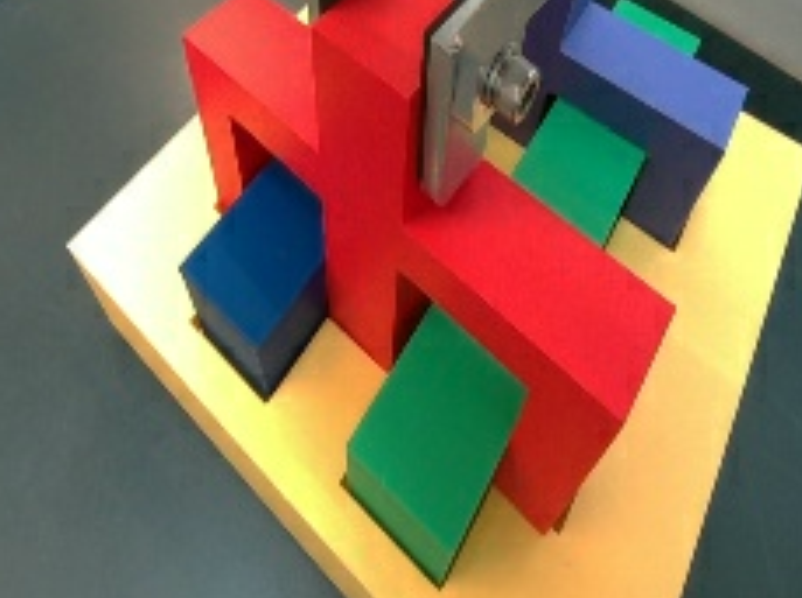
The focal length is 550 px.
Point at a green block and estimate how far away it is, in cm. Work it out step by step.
Pixel: (429, 445)
Edges: (369, 411), (491, 472)
Apparent size = √((491 − 369)² + (472 − 411)²) = 136 px
Real size ≈ 3.6 cm
Depth = focal length × real size ÷ apparent size = 550 × 3.6 ÷ 136 = 14.6 cm
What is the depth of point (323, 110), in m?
0.135
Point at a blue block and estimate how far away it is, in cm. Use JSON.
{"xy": [253, 281], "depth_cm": 17.7}
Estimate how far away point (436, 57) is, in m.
0.108
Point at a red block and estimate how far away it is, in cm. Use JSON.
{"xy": [572, 323], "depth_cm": 12.7}
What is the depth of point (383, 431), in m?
0.154
